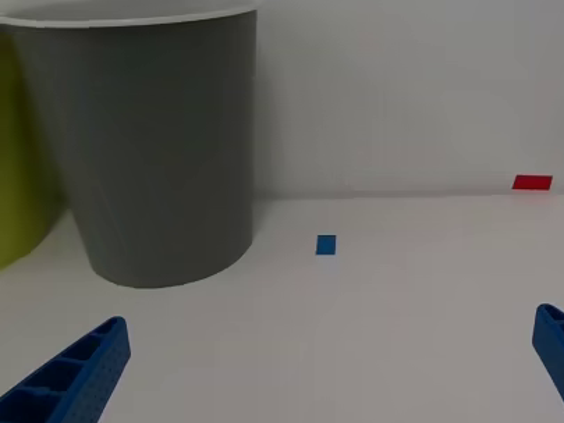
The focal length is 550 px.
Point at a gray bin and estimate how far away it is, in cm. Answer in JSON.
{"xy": [146, 132], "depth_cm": 41.1}
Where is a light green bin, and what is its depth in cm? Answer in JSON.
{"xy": [22, 155], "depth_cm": 50.8}
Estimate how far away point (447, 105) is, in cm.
60.0
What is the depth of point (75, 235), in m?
0.561
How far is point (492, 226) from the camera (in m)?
0.568
